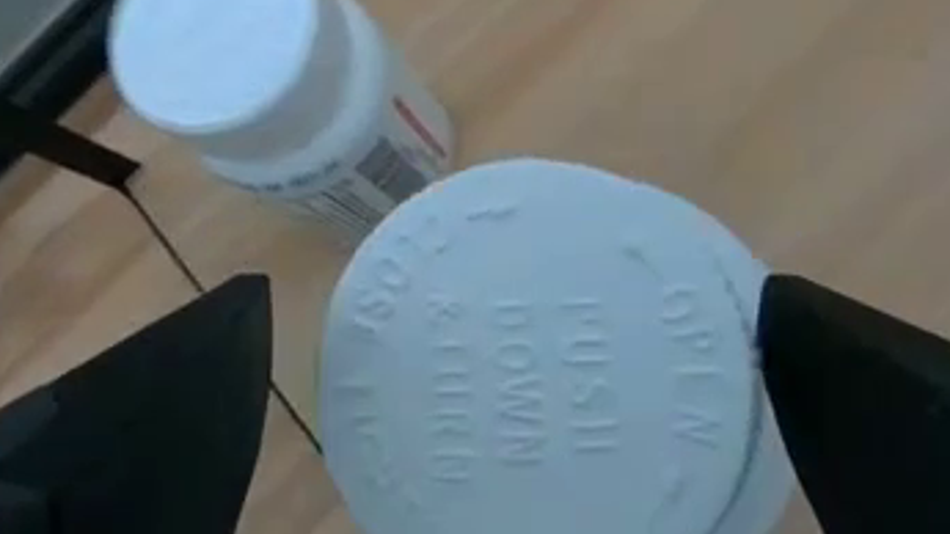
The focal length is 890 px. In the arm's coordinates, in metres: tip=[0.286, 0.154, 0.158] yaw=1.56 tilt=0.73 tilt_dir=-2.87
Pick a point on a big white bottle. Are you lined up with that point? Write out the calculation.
Big white bottle: pixel (543, 394)
Where the gripper would land, going straight down: (532, 322)
Gap right in the image ≈ 0.002 m
Gap up in the image ≈ -0.010 m
Image right, in the arm's axes = (cos(yaw), sin(yaw)) = (cos(1.56), sin(1.56)) = (0.011, 1.000)
Image up, in the arm's axes = (-sin(yaw), cos(yaw)) = (-1.000, 0.011)
Move = gap right * image right + gap up * image up = 0.002 * (0.011, 1.000) + (-0.010) * (-1.000, 0.011) = (0.010, 0.002) m
New position = tip + move = (0.286, 0.154) + (0.010, 0.002) = (0.296, 0.156) m
Distance to move = sqrt(0.010^2 + 0.002^2) = 0.010 m
Lined up (within 0.02 m)? 0.010 < 0.02, so yes
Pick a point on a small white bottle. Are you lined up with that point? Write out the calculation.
Small white bottle: pixel (251, 64)
Where the gripper would land, going straight down: (532, 322)
Gap right in the image ≈ -0.055 m
Gap up in the image ≈ 0.054 m
Image right, in the arm's axes = (cos(yaw), sin(yaw)) = (cos(1.56), sin(1.56)) = (0.011, 1.000)
Image up, in the arm's axes = (-sin(yaw), cos(yaw)) = (-1.000, 0.011)
Move = gap right * image right + gap up * image up = -0.055 * (0.011, 1.000) + 0.054 * (-1.000, 0.011) = (-0.055, -0.054) m
New position = tip + move = (0.286, 0.154) + (-0.055, -0.054) = (0.231, 0.100) m
Distance to move = sqrt((-0.055)^2 + (-0.054)^2) = 0.077 m
Lined up (within 0.02 m)? 0.077 >= 0.02, so no
